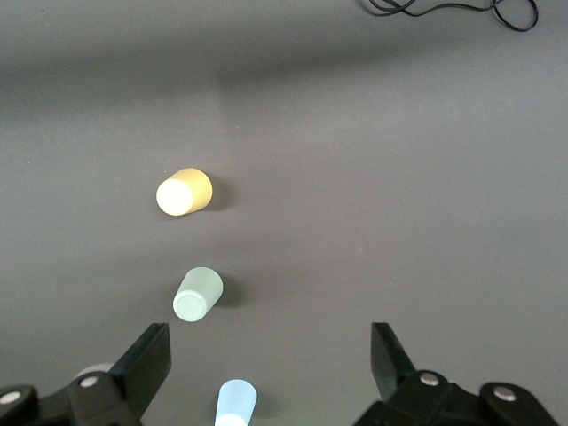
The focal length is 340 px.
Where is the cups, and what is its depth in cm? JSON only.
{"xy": [197, 295], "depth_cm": 55.0}
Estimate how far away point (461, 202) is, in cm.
60.3
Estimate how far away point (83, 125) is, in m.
0.582
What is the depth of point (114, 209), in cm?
61.3
